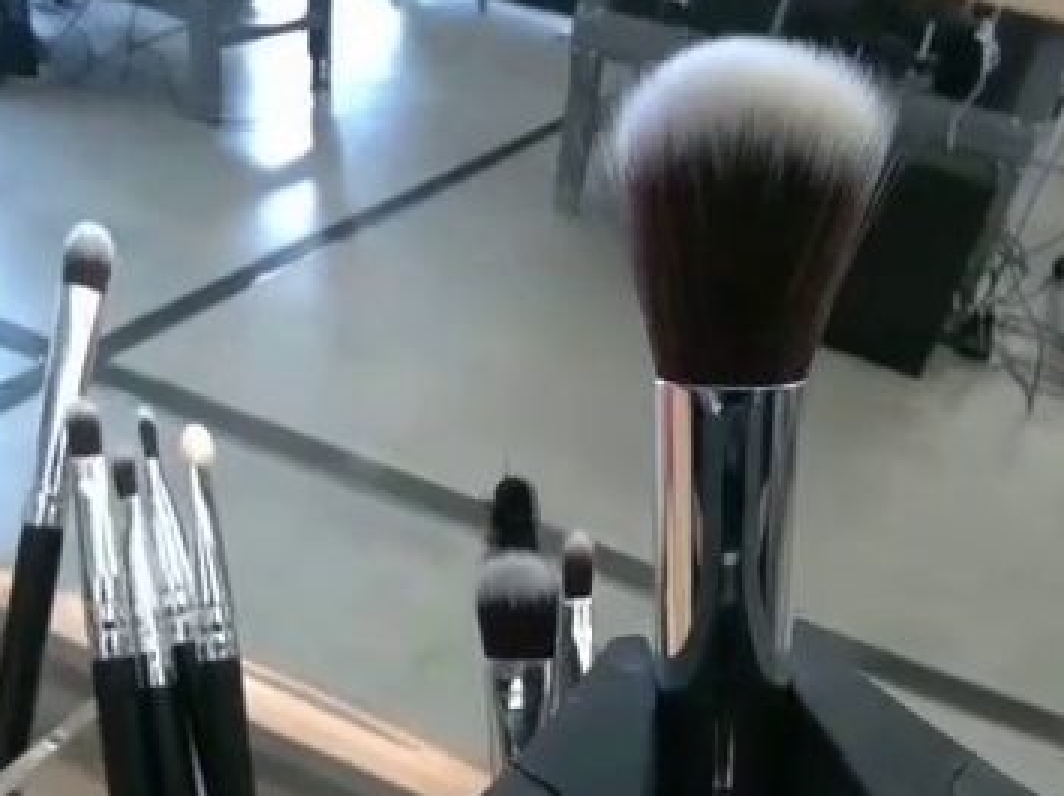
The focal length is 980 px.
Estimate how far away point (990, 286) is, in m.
2.644
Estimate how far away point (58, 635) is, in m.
0.223
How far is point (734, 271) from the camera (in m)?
0.074
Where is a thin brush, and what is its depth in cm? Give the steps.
Location: (88, 244)
Edge pixels: (6, 764), (94, 227)
Apparent size = √((94 - 6)² + (764 - 227)²) = 544 px
Real size ≈ 9.1 cm
Depth = focal length × real size / apparent size = 980 × 9.1 / 544 = 16.4 cm
